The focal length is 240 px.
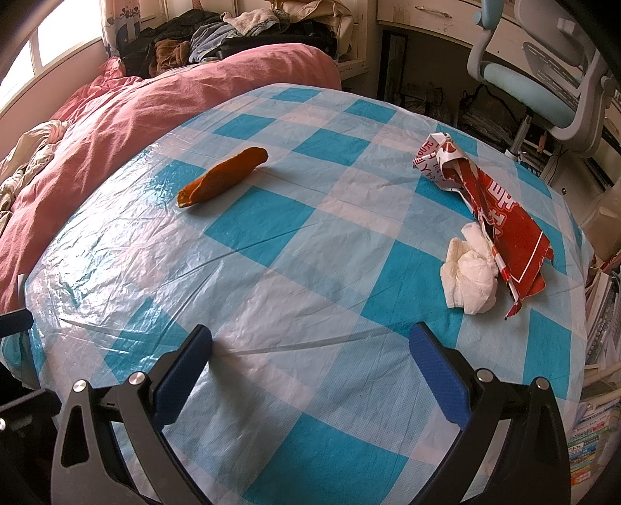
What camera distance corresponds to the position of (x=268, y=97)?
27.3 centimetres

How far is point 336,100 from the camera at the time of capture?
0.259 m

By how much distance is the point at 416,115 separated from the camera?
0.243m

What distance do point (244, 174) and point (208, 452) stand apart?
178 millimetres

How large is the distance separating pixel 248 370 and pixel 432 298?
0.100 meters

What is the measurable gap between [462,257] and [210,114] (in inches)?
12.54

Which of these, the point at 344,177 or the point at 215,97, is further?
the point at 215,97

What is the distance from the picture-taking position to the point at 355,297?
118mm

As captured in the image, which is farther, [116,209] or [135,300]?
[116,209]

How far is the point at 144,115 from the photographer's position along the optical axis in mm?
223

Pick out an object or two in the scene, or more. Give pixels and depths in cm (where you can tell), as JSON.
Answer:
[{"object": "office chair", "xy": [543, 77]}, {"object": "wadded white tissue", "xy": [470, 274], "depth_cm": 10.7}, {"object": "crumpled red-and-white wrapper", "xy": [490, 202]}]

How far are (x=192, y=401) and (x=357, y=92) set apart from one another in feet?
3.419

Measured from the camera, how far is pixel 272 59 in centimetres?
33.8

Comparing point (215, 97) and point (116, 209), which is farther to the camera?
point (215, 97)

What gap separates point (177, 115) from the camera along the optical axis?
247 millimetres

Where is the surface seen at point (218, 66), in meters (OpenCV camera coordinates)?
(-0.169, -0.357, 0.306)

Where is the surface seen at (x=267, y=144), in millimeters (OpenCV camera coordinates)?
(-40, -108, 201)

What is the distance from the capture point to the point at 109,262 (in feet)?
0.432
